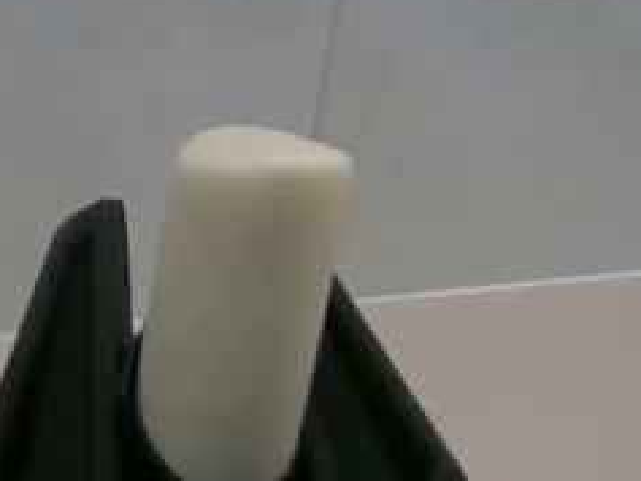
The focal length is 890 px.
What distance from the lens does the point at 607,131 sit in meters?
0.742

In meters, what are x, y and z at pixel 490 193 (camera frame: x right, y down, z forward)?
(0.126, -0.036, 0.734)

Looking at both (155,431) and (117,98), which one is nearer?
(155,431)

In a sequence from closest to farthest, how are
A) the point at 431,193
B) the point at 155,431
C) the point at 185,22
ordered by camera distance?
the point at 155,431, the point at 185,22, the point at 431,193

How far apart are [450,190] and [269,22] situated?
21.6cm

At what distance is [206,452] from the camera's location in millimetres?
75

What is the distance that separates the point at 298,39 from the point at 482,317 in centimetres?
28.8

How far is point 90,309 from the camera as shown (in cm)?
9.5

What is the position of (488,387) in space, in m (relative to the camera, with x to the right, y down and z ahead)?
(0.116, 0.109, 0.675)

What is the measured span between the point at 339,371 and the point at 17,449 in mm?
35

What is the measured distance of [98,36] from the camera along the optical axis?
531 mm

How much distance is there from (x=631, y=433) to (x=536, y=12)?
11.81 inches

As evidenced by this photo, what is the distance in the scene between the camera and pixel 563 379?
0.702 metres

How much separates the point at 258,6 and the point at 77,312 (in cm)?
49.5

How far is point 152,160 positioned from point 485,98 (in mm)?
247

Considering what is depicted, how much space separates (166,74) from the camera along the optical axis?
56.4 centimetres

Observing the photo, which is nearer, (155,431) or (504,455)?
(155,431)

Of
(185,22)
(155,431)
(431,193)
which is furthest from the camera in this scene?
(431,193)

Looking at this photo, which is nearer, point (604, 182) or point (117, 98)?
point (117, 98)

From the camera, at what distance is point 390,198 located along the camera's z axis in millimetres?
696

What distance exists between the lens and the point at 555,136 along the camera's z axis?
2.377ft

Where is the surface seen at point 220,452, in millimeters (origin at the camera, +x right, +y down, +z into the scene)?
(-9, 18, 75)

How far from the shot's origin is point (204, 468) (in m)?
0.075
